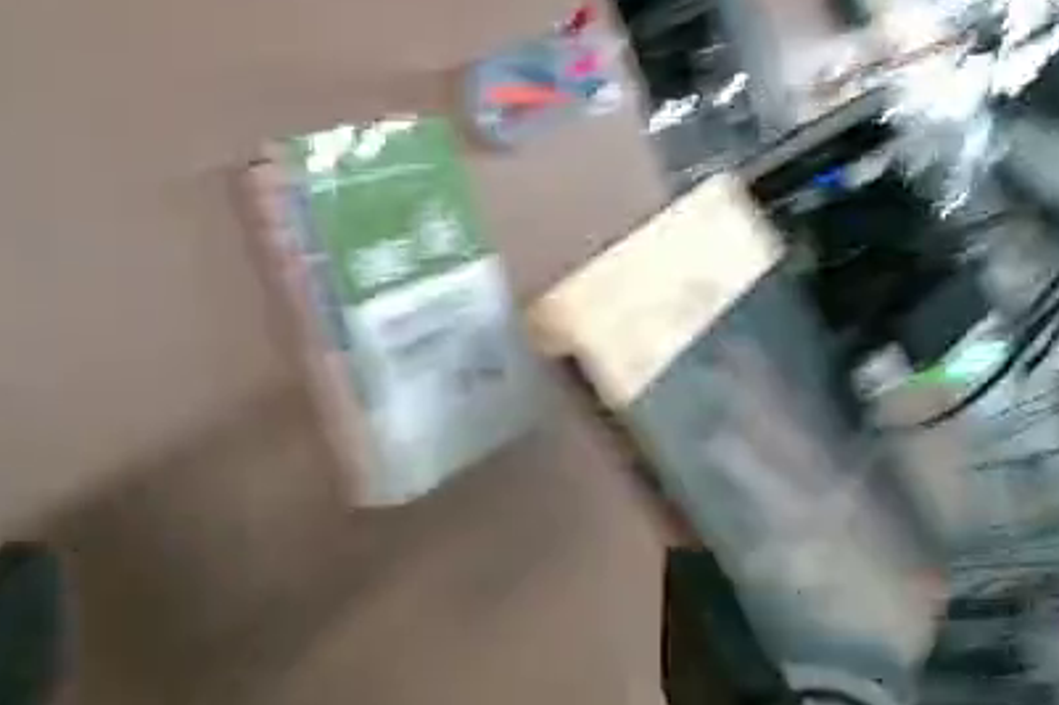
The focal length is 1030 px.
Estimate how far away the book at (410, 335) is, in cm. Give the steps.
Physical size ≈ 23.6 cm
Edges: (336, 127), (458, 470)
Apparent size = sqrt((458 - 336)^2 + (470 - 127)^2) = 364 px
Distance = focal length * physical size / apparent size = 1030 * 23.6 / 364 = 66.8 cm
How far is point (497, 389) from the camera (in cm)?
71.8
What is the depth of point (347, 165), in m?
0.659
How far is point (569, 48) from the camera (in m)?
0.881
